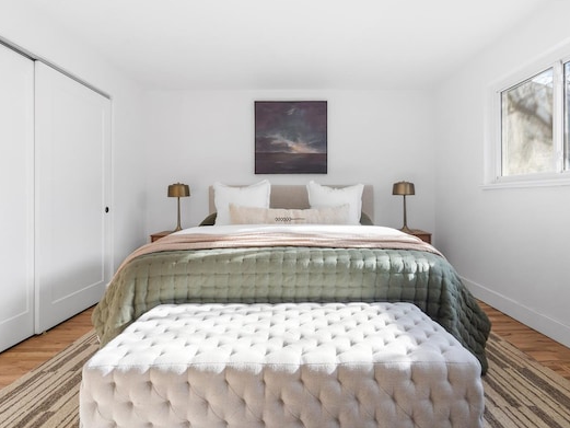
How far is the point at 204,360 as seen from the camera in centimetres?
123

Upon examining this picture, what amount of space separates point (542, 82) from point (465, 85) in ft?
3.27

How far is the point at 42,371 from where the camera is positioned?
83.6 inches

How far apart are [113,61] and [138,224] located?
178 centimetres

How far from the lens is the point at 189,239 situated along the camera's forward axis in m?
2.26

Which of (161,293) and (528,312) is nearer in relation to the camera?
(161,293)

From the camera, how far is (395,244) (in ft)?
7.06

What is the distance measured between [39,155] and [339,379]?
2.65 metres

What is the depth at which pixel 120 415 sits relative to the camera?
3.93ft

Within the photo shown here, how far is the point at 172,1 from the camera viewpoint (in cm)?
254

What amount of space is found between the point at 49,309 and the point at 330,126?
337 centimetres

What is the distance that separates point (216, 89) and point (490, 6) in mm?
2970

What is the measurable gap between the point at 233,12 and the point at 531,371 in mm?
2955

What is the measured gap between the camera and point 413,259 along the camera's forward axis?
78.2 inches

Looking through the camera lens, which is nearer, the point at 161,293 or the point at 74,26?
the point at 161,293

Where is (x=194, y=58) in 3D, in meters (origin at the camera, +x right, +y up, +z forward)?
(-0.86, 1.48, 3.54)

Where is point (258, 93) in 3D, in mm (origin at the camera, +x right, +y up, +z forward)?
(-315, 1456, 4503)

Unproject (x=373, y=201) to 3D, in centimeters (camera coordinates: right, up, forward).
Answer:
(107, 15, 448)

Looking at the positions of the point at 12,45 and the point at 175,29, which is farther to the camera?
the point at 175,29

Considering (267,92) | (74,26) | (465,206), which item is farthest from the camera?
(267,92)

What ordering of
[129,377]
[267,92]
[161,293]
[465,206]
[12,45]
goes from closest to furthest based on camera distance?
[129,377] < [161,293] < [12,45] < [465,206] < [267,92]

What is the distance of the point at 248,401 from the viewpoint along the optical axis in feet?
3.86

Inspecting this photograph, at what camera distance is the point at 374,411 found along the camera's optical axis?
116cm
